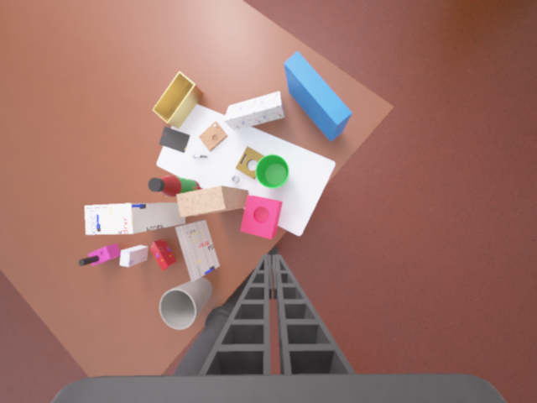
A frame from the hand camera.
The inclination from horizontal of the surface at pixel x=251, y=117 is 89°.
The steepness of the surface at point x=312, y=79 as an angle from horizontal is 0°.
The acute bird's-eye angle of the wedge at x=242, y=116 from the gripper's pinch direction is 11°.
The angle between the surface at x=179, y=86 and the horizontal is 89°.
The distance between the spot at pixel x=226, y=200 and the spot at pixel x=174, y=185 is 15.7 cm.
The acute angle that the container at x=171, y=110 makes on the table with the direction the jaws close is 50°.
